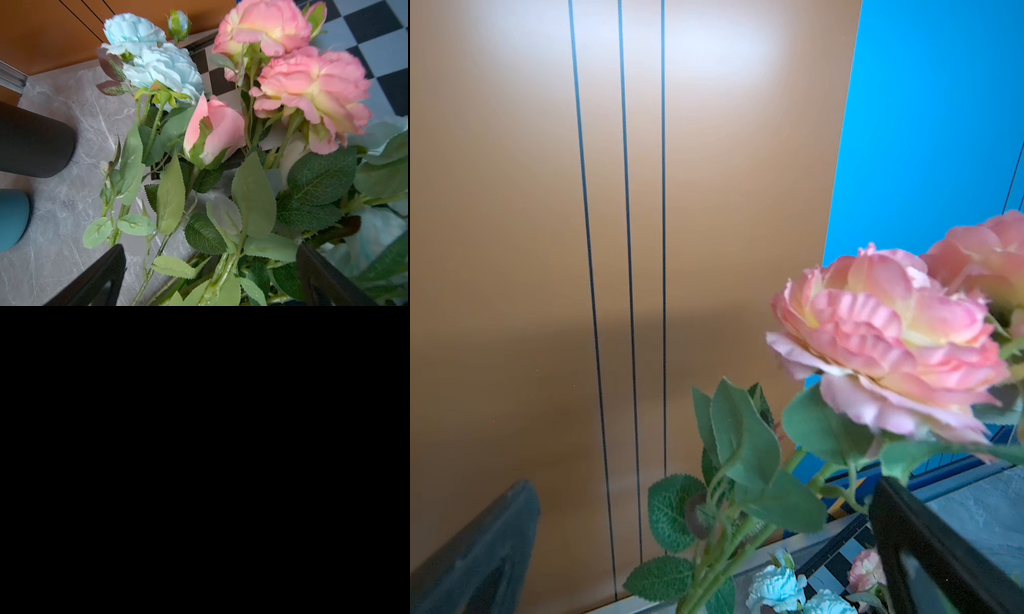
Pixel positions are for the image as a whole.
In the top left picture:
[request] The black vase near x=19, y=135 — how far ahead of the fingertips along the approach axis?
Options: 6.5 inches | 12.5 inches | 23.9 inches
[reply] 6.5 inches
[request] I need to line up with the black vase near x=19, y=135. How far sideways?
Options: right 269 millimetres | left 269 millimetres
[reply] left 269 millimetres
